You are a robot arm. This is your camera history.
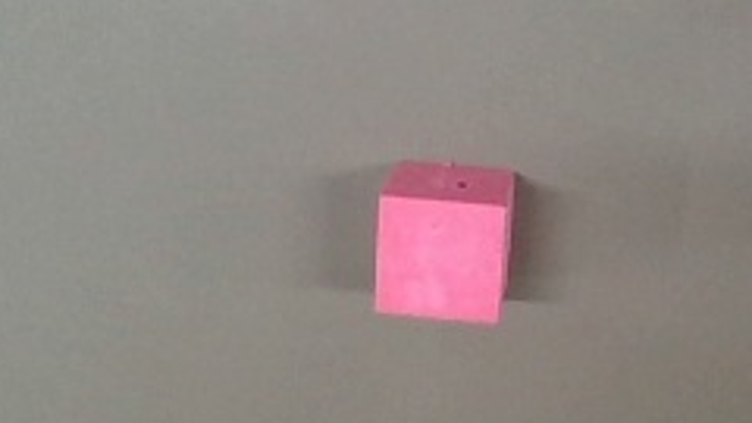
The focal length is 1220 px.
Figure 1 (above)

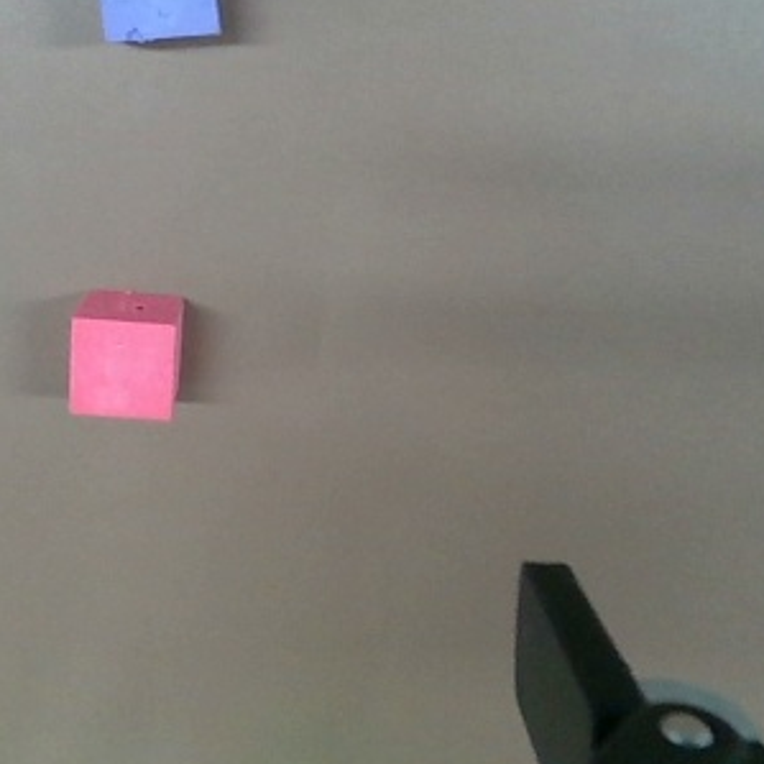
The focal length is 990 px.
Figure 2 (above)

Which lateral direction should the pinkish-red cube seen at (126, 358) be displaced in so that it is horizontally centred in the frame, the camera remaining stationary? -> Right.
